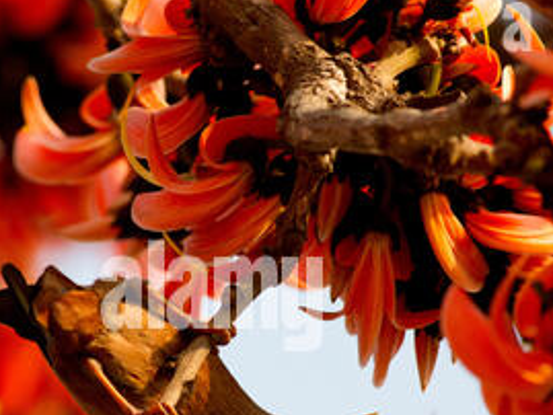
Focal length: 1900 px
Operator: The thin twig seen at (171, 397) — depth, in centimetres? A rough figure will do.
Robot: approximately 78 centimeters
